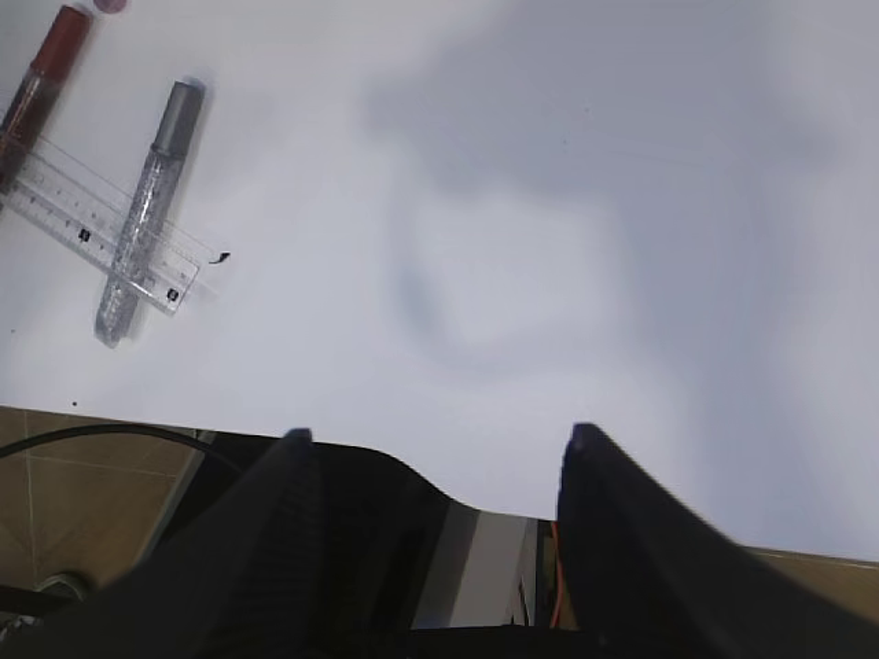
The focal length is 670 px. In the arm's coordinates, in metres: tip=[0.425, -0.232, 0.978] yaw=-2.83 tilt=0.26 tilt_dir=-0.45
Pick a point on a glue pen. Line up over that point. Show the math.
Glue pen: pixel (166, 157)
Spot straight below the gripper: (508, 259)
Gap right in the image ≈ -0.153 m
Gap up in the image ≈ 0.043 m
Image right, in the arm's axes = (cos(yaw), sin(yaw)) = (cos(-2.83), sin(-2.83)) = (-0.952, -0.307)
Image up, in the arm's axes = (-sin(yaw), cos(yaw)) = (0.307, -0.952)
Move = gap right · image right + gap up · image up = -0.153 · (-0.952, -0.307) + 0.043 · (0.307, -0.952) = (0.159, 0.006) m
Goal = tip + move = (0.425, -0.232) + (0.159, 0.006) = (0.584, -0.226) m
Length of the move = √(0.159² + 0.006²) = 0.159 m
Already lined up (within 0.02 m)? 0.159 ≥ 0.02, so no
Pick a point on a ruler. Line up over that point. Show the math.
Ruler: pixel (44, 195)
Spot straight below the gripper: (508, 259)
Gap right in the image ≈ -0.220 m
Gap up in the image ≈ 0.025 m
Image right, in the arm's axes = (cos(yaw), sin(yaw)) = (cos(-2.83), sin(-2.83)) = (-0.952, -0.307)
Image up, in the arm's axes = (-sin(yaw), cos(yaw)) = (0.307, -0.952)
Move = gap right · image right + gap up · image up = -0.220 · (-0.952, -0.307) + 0.025 · (0.307, -0.952) = (0.217, 0.044) m
Goal = tip + move = (0.425, -0.232) + (0.217, 0.044) = (0.642, -0.188) m
Length of the move = √(0.217² + 0.044²) = 0.221 m
Already lined up (within 0.02 m)? 0.221 ≥ 0.02, so no
